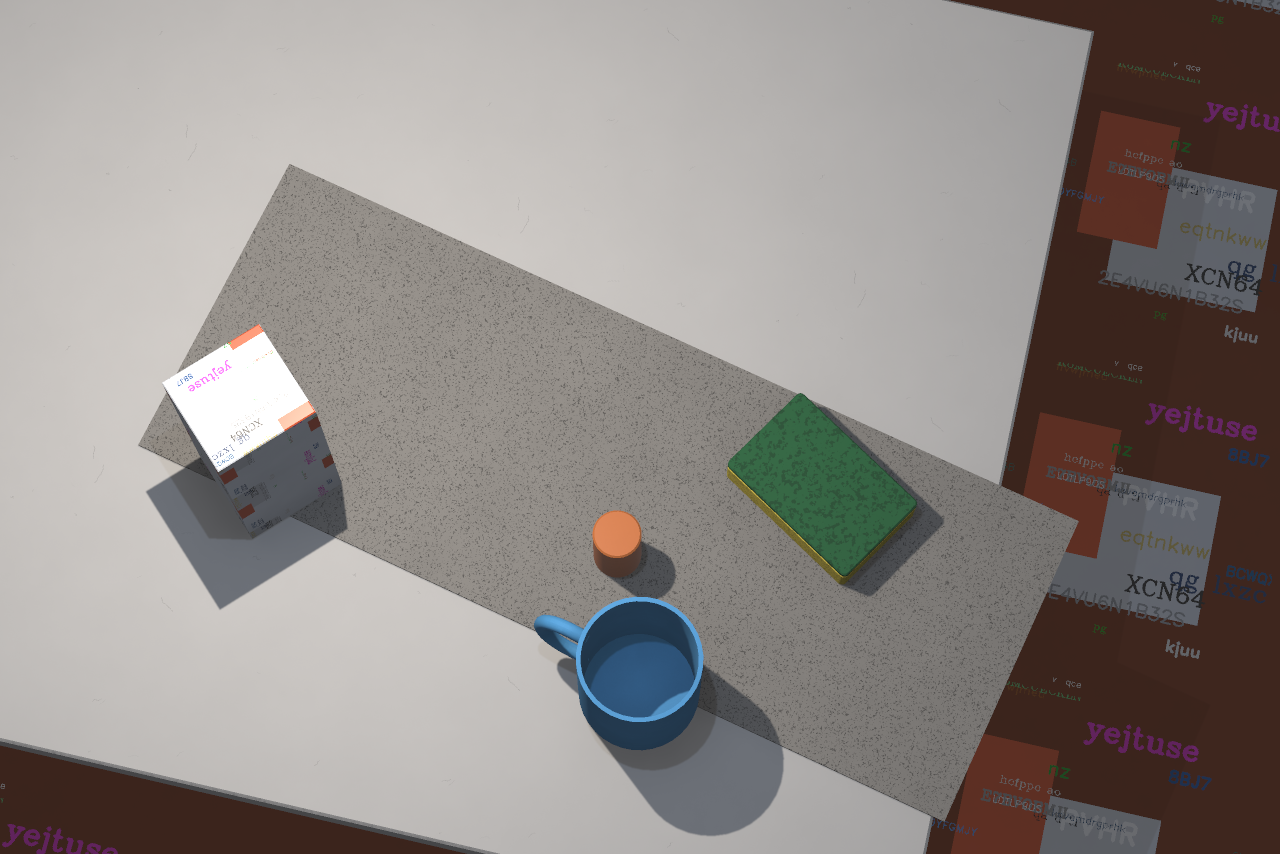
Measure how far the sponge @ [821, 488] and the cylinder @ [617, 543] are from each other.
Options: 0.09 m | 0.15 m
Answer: 0.15 m
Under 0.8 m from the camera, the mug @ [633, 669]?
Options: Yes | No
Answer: No
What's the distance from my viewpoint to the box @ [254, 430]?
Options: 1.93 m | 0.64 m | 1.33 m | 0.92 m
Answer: 1.93 m
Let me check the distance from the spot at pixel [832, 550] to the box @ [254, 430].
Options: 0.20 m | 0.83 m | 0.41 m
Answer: 0.41 m
